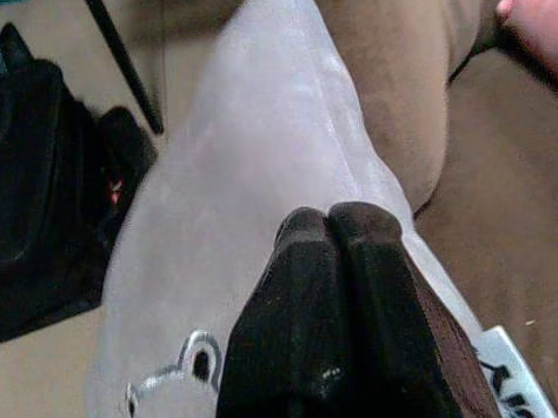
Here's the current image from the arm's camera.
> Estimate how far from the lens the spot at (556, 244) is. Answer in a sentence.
The range from the camera to the spot at (556, 244) is 437 millimeters.
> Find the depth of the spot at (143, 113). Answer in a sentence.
The spot at (143, 113) has a depth from the camera of 1143 millimeters.
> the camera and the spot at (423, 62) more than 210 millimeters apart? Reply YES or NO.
YES.
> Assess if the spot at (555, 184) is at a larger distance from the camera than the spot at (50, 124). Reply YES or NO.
NO.
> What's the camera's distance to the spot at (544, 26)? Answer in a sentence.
The z-distance from the camera to the spot at (544, 26) is 496 millimeters.
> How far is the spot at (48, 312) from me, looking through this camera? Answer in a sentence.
The camera sees the spot at (48, 312) at a depth of 899 millimeters.
